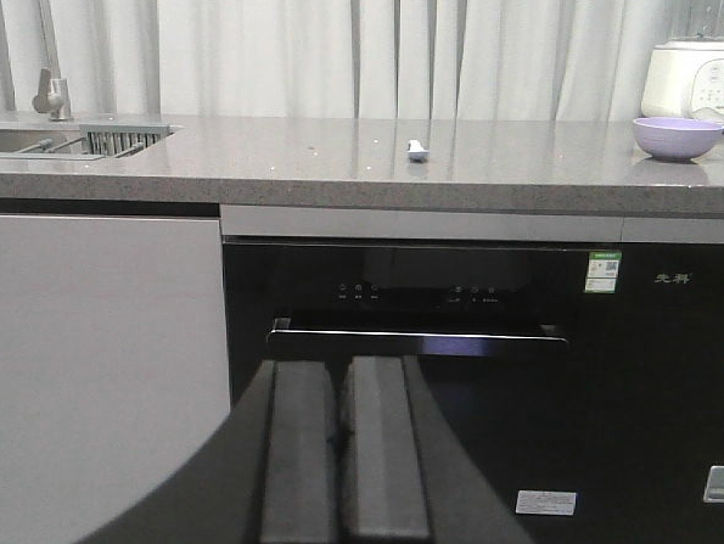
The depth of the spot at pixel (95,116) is 1.4 metres.
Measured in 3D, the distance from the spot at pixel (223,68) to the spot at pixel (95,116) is 0.3 metres.
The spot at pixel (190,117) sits 1.4 metres from the camera.
